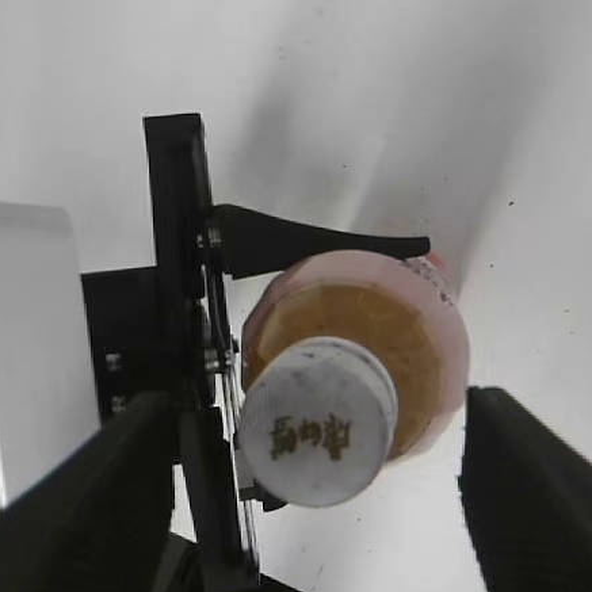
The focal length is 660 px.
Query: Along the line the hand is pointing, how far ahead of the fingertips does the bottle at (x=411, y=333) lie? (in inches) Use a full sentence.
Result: The gripper's remaining advance to be level with the bottle at (x=411, y=333) is 0.8 inches.
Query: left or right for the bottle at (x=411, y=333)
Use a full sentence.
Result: Aligning the TCP with the bottle at (x=411, y=333) requires a shift to the right.
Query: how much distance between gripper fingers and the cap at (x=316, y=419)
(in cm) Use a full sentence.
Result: The gap from the gripper tips to the cap at (x=316, y=419) is around 2.1 centimeters.
